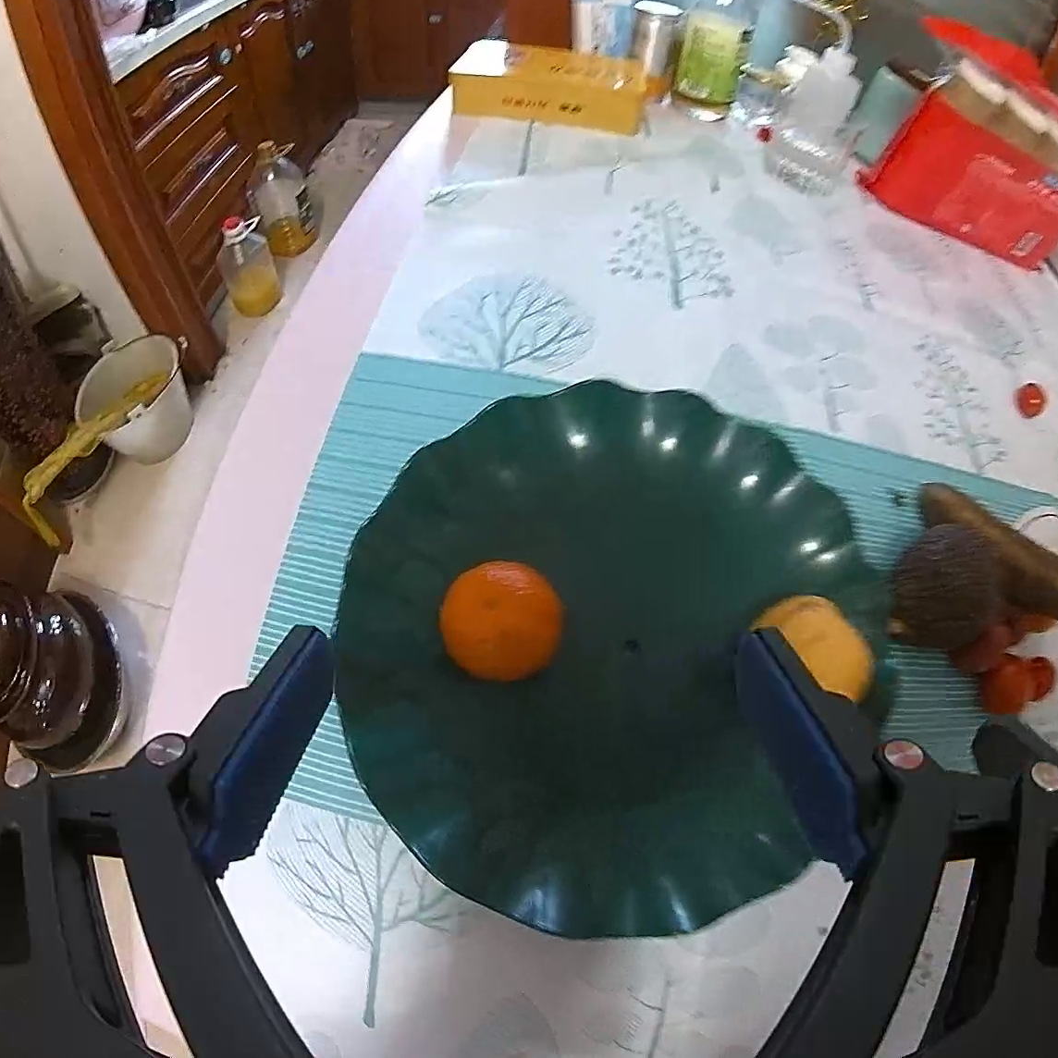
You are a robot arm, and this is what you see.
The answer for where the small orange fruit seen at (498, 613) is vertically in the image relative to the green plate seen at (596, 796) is up.
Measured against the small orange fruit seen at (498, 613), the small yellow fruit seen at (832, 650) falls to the right in the image.
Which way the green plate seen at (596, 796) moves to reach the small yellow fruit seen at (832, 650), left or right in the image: right.
